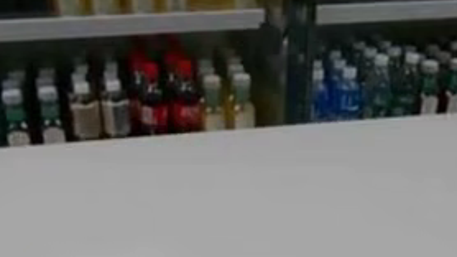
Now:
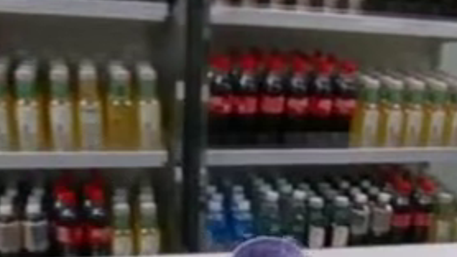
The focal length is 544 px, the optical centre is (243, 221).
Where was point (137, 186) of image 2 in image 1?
[224, 55]
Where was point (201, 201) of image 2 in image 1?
[307, 71]
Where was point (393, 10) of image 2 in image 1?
out of view
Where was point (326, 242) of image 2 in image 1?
[440, 111]
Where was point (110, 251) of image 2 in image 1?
[200, 132]
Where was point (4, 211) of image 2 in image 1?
[80, 90]
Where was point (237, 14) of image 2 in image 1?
out of view
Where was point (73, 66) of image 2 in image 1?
out of view
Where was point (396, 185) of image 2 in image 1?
out of view
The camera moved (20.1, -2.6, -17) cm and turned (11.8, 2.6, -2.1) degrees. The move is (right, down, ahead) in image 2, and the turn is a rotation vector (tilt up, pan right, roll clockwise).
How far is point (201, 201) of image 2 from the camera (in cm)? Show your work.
Match in image 1: (307, 71)
Lens distortion: small
Without the rotation = (307, 71) rotated by (-11.8, -2.6, 2.1) degrees = (284, 189)
Disparity in x = 284 − 201 = 83 px
Pixels from centre = 284 − 243 = 41 px
Depth = (focal length × move right − pixels from centre × move ahead) ÷ disparity = (544 × 20.1 − 41 × (-17)) ÷ 83 = (10934.4 − (-697)) ÷ 83 = 11631.4 ÷ 83 = 140.1 cm
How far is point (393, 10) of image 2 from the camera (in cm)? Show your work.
Match in image 1: out of view, so can't triangulate
Estimated depth ≈ 150.5 cm
